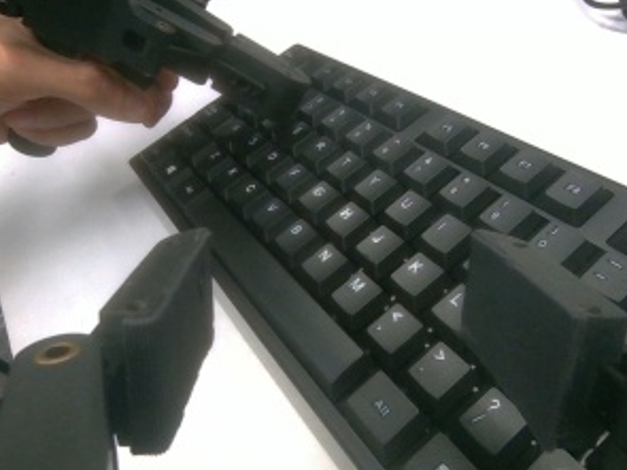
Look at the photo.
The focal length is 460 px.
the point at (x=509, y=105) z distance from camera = 23.1 cm
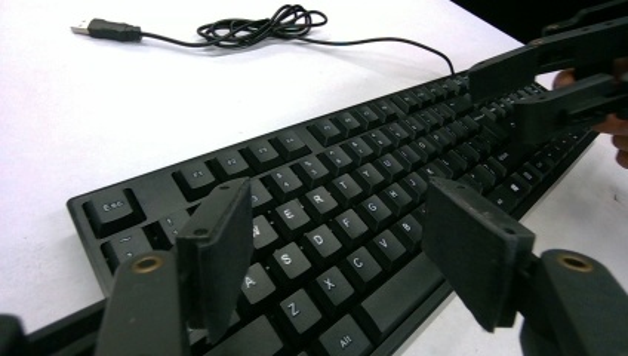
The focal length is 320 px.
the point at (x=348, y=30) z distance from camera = 36.1 cm
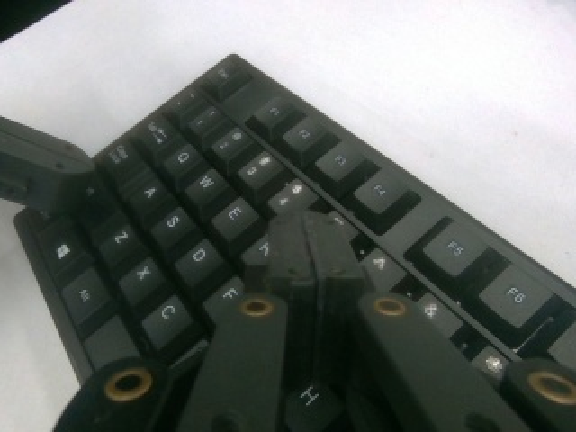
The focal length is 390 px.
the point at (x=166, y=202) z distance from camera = 14.7 cm
